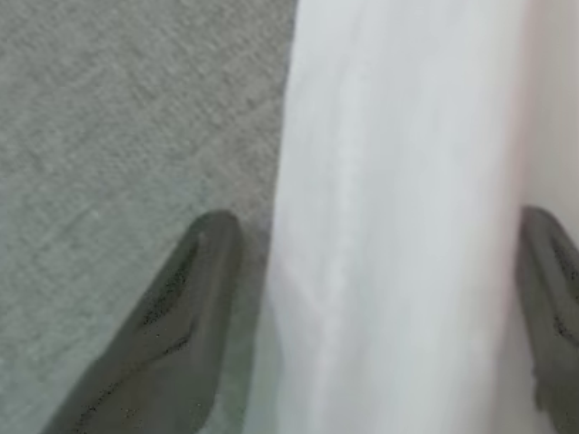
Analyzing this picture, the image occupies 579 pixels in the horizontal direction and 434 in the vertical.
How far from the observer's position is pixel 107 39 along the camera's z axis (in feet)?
0.389

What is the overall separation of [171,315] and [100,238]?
0.031 m

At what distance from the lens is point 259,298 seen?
0.104 m

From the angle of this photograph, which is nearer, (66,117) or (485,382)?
(485,382)

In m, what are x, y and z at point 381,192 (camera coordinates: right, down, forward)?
(0.013, -0.003, 0.096)

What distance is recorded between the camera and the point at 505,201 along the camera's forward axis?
3.57 inches

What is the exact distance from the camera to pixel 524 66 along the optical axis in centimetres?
9.2

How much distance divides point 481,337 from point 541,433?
0.62 inches

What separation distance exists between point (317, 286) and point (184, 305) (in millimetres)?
20

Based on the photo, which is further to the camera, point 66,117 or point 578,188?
point 66,117

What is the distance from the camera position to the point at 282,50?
11.1 cm

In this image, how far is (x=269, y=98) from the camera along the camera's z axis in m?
0.109

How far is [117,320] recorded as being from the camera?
108 mm

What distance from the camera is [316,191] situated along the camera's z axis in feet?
0.332

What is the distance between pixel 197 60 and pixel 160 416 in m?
0.059

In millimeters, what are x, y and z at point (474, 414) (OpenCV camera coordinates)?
(23, 25, 86)

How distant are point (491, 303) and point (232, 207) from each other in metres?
0.041

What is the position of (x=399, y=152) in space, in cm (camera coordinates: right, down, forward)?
(1.5, -0.9, 9.6)

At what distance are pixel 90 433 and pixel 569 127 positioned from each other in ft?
0.242

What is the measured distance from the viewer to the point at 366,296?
9.4cm

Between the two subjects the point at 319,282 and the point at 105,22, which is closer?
the point at 319,282
